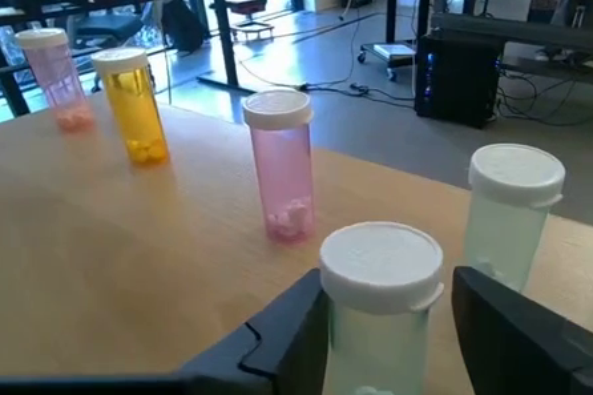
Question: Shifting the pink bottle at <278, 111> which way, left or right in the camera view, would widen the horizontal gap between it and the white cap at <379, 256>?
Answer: Left.

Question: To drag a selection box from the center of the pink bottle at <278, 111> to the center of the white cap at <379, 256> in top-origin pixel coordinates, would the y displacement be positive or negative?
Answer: Positive.

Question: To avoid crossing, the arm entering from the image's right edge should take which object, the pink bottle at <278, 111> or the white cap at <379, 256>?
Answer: The white cap.

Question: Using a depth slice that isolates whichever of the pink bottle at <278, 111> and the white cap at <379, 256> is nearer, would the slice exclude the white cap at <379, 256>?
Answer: No.

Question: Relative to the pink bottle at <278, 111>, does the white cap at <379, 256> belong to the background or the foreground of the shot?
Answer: The foreground.

